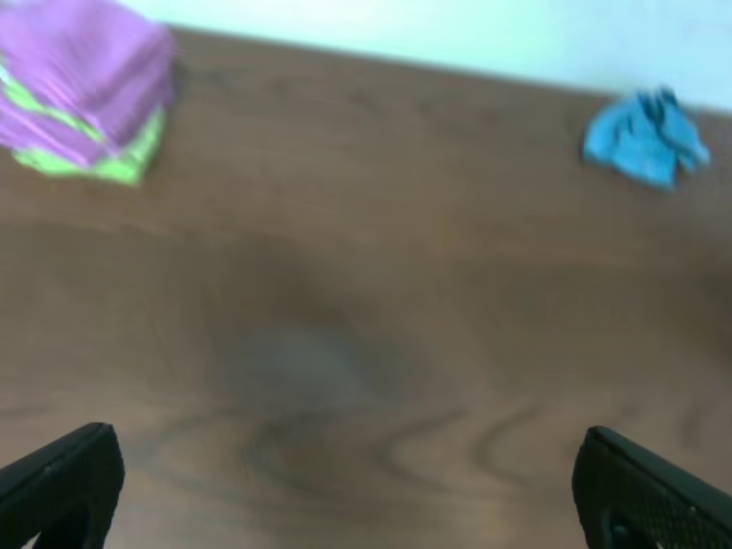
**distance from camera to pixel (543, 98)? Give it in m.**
0.784 meters

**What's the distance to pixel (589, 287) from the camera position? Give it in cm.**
60.1 centimeters

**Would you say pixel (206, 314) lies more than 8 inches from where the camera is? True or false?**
true

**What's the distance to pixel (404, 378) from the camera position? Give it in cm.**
47.9 centimeters

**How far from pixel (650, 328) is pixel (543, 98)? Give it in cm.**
39.4 centimeters

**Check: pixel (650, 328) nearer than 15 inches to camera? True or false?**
false

